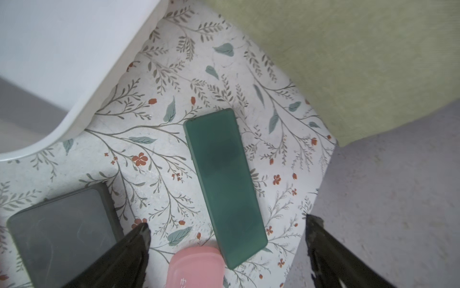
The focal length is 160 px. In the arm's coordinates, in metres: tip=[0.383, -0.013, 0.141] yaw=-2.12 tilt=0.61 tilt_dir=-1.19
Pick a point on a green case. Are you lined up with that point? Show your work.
Green case: pixel (213, 136)
Spot straight below the gripper: (190, 180)
Error right in the picture ≈ 0.025 m
Error up in the picture ≈ 0.057 m
Picture right, in the arm's axes = (cos(yaw), sin(yaw)) = (cos(-2.12), sin(-2.12)) = (-0.522, -0.853)
Picture up, in the arm's axes = (-sin(yaw), cos(yaw)) = (0.853, -0.522)
Move = error right × picture right + error up × picture up = 0.025 × (-0.522, -0.853) + 0.057 × (0.853, -0.522) = (0.036, -0.051) m
Goal = tip + move = (0.383, -0.013) + (0.036, -0.051) = (0.419, -0.064) m
Distance to move = √(0.036² + (-0.051)²) = 0.062 m
Lined up (within 0.02 m)? 0.062 ≥ 0.02, so no
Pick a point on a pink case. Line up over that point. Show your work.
Pink case: pixel (197, 264)
Spot straight below the gripper: (190, 180)
Error right in the picture ≈ 0.008 m
Error up in the picture ≈ -0.097 m
Picture right, in the arm's axes = (cos(yaw), sin(yaw)) = (cos(-2.12), sin(-2.12)) = (-0.522, -0.853)
Picture up, in the arm's axes = (-sin(yaw), cos(yaw)) = (0.853, -0.522)
Move = error right × picture right + error up × picture up = 0.008 × (-0.522, -0.853) + (-0.097) × (0.853, -0.522) = (-0.087, 0.044) m
Goal = tip + move = (0.383, -0.013) + (-0.087, 0.044) = (0.296, 0.031) m
Distance to move = √((-0.087)² + 0.044²) = 0.097 m
Lined up already (within 0.02 m)? 0.097 ≥ 0.02, so no
